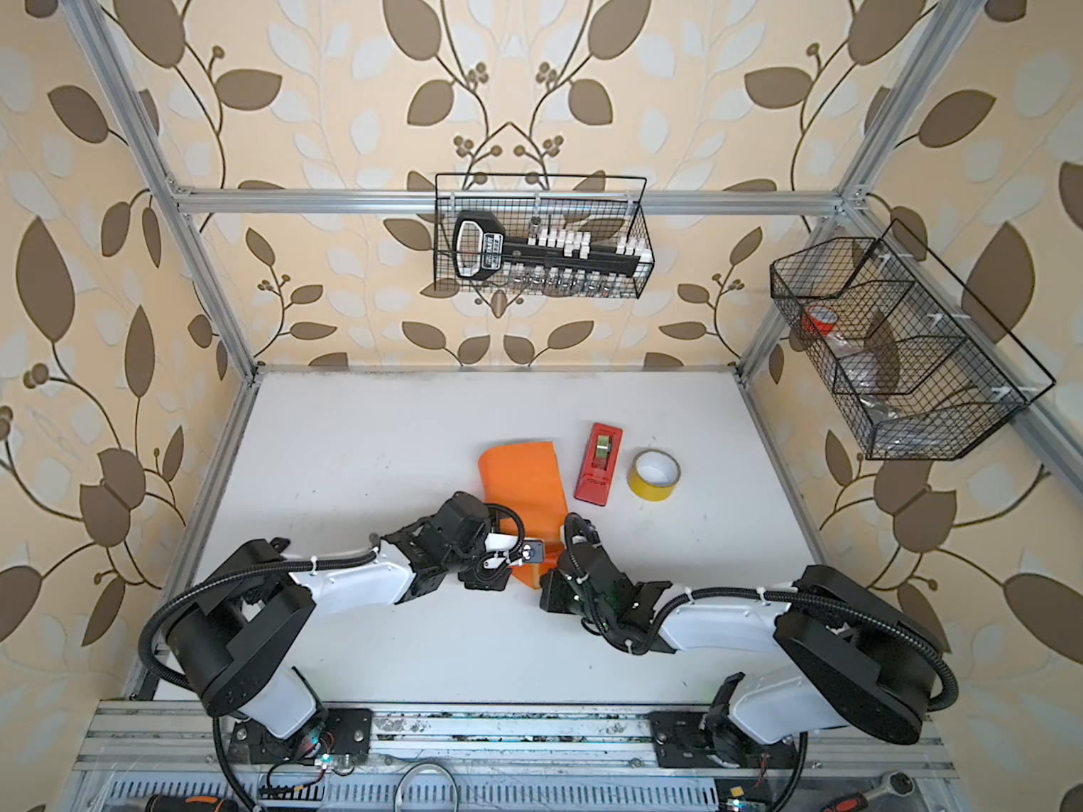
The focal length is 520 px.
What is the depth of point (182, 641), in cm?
45.5
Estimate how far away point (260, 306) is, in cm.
113.3
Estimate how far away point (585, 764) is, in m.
0.74
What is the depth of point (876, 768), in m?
0.74
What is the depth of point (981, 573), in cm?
69.9
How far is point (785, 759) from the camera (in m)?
0.73
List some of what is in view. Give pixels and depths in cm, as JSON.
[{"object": "red capped item in basket", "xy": [817, 318], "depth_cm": 89.1}, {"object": "red handled ratchet wrench", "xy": [900, 785], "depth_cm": 70.6}, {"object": "metal ring", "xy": [415, 766], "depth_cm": 69.1}]
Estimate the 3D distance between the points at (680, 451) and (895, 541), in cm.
36.8
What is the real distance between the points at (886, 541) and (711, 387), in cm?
46.2
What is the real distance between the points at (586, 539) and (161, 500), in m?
0.75
